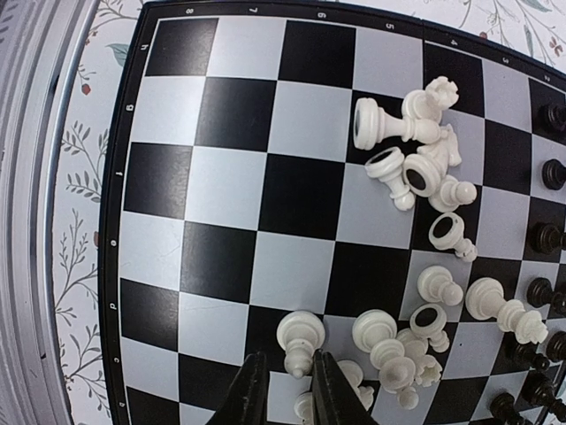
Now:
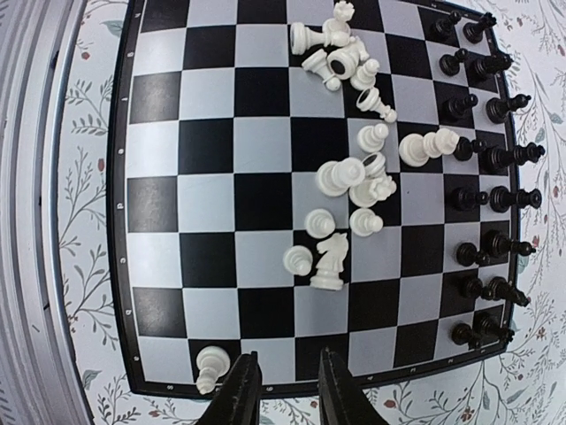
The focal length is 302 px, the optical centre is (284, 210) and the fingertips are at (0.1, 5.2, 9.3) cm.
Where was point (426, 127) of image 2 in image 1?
[506, 265]
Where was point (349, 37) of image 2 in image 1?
[440, 130]
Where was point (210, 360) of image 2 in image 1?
out of view
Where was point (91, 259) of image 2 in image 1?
[87, 335]
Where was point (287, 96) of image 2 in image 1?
[337, 208]
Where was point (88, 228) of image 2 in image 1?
[84, 304]
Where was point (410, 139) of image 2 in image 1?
[484, 289]
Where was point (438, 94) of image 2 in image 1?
[531, 213]
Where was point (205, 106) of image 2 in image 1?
[221, 206]
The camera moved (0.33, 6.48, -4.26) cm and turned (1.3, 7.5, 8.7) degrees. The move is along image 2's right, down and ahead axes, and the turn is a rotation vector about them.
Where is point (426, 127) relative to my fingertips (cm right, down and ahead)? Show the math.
Same point in image 1: (506, 265)
Lens distortion: too large to triangulate
Depth by eye ≈ 16.9 cm
Right of the camera ≈ 8.9 cm
Down from the camera ≈ -5.1 cm
From the fingertips = (right, down, depth) - fingertips = (8.9, -5.1, 16.9) - (0.1, 5.2, 9.3) = (8.8, -10.3, 7.6) cm
Between the fingers? no
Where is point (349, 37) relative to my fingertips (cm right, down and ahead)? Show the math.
Same point in image 1: (440, 130)
Lens distortion: too large to triangulate
Depth by eye ≈ 15.4 cm
Right of the camera ≈ 3.8 cm
Down from the camera ≈ -10.1 cm
From the fingertips = (right, down, depth) - fingertips = (3.8, -10.1, 15.4) - (0.1, 5.2, 9.3) = (3.7, -15.3, 6.1) cm
Between the fingers? no
